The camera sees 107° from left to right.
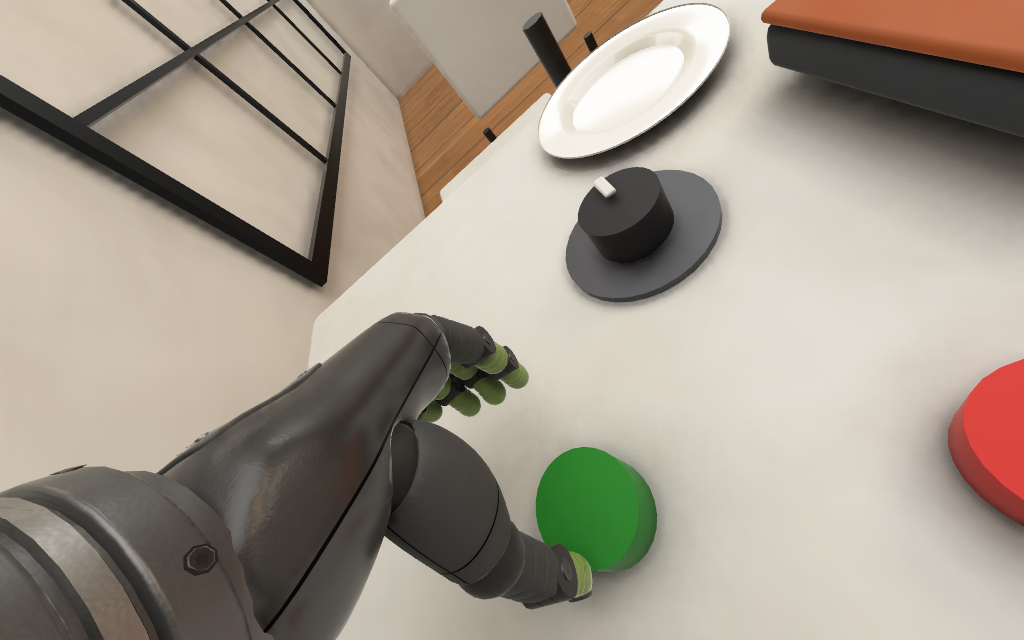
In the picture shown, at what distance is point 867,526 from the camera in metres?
0.14

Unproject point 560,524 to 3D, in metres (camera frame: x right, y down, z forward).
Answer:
(0.024, 0.100, 0.185)

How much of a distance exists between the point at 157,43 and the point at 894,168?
1782mm

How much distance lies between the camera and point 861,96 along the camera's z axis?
223 millimetres

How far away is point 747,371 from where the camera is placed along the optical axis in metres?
0.19

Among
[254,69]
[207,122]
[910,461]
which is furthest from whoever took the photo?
[254,69]

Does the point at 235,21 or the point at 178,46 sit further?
the point at 235,21

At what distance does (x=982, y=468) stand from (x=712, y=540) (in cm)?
9.2

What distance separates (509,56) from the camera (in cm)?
113.6

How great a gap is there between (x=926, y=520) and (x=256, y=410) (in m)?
0.22

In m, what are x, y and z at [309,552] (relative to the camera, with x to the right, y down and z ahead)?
(-0.034, 0.039, 0.063)

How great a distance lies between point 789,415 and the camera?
17.3 cm

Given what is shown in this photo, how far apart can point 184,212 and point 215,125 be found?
480mm

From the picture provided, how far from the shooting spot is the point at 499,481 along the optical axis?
0.809 ft

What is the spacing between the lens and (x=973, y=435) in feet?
0.40

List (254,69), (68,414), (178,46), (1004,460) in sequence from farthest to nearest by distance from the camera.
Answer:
(254,69), (178,46), (68,414), (1004,460)

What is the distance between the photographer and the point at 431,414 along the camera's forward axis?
8.24 inches

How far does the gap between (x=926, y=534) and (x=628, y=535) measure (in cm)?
10.2

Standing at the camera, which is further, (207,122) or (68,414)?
(207,122)

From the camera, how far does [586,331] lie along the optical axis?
0.26 m

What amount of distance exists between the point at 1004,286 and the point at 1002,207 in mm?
39

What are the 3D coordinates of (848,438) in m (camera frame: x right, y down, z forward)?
(0.140, 0.049, 0.158)

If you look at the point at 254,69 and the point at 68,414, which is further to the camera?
the point at 254,69
